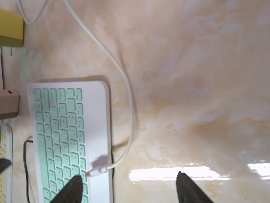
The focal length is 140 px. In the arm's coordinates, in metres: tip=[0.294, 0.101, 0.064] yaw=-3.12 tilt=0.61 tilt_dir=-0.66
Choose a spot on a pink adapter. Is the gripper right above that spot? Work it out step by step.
Pink adapter: at (1, 104)
Going straight down, the gripper lands at: (153, 152)
Error right in the picture ≈ -0.260 m
Error up in the picture ≈ 0.037 m
Picture right, in the arm's axes = (cos(yaw), sin(yaw)) = (cos(-3.12), sin(-3.12)) = (-1.000, -0.022)
Picture up, in the arm's axes = (-sin(yaw), cos(yaw)) = (0.022, -1.000)
Move = error right × picture right + error up × picture up = -0.260 × (-1.000, -0.022) + 0.037 × (0.022, -1.000) = (0.261, -0.031) m
Target = tip + move = (0.294, 0.101) + (0.261, -0.031) = (0.555, 0.070) m
Distance to move = √(0.261² + (-0.031)²) = 0.263 m
Lined up (within 0.02 m)? 0.263 ≥ 0.02, so no
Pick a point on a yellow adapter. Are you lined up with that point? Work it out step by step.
Yellow adapter: at (2, 27)
Going straight down, the gripper lands at: (153, 152)
Error right in the picture ≈ -0.220 m
Error up in the picture ≈ 0.145 m
Picture right, in the arm's axes = (cos(yaw), sin(yaw)) = (cos(-3.12), sin(-3.12)) = (-1.000, -0.022)
Picture up, in the arm's axes = (-sin(yaw), cos(yaw)) = (0.022, -1.000)
Move = error right × picture right + error up × picture up = -0.220 × (-1.000, -0.022) + 0.145 × (0.022, -1.000) = (0.223, -0.140) m
Target = tip + move = (0.294, 0.101) + (0.223, -0.140) = (0.517, -0.039) m
Distance to move = √(0.223² + (-0.140)²) = 0.263 m
Lined up (within 0.02 m)? 0.263 ≥ 0.02, so no
